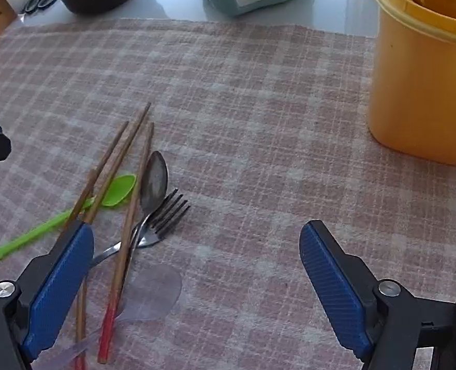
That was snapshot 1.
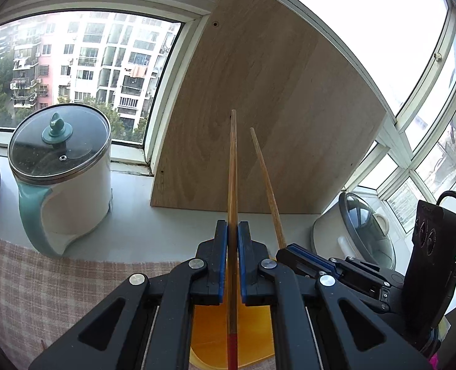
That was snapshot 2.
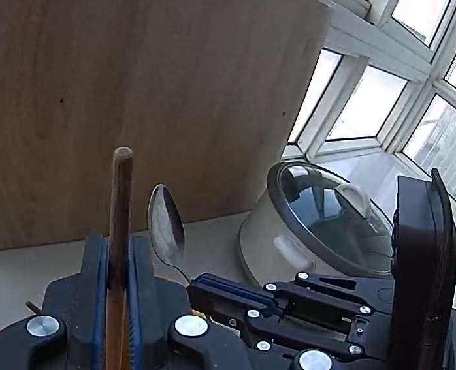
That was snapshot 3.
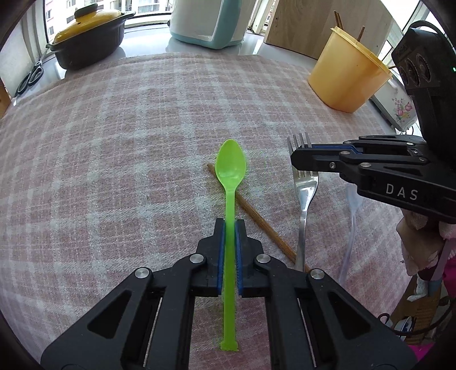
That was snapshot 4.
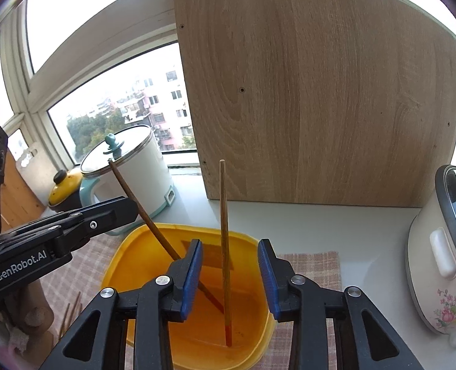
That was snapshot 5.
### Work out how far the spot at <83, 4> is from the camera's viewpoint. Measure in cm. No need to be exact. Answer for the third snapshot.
~35 cm

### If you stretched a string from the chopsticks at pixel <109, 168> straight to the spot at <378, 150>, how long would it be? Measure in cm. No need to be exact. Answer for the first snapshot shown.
~24 cm

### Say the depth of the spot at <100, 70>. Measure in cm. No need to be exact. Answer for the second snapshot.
~25 cm

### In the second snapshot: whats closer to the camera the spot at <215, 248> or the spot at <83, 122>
The spot at <215, 248>

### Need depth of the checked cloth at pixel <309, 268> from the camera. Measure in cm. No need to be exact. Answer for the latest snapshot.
~24 cm

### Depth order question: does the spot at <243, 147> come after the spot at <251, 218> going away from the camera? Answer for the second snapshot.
No

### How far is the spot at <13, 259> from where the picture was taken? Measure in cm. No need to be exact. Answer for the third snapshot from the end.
~45 cm

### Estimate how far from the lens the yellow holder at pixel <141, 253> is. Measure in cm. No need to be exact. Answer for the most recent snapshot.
~17 cm

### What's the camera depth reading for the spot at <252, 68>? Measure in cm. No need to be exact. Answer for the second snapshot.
~24 cm

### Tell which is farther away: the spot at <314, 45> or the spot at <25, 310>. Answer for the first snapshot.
The spot at <314, 45>

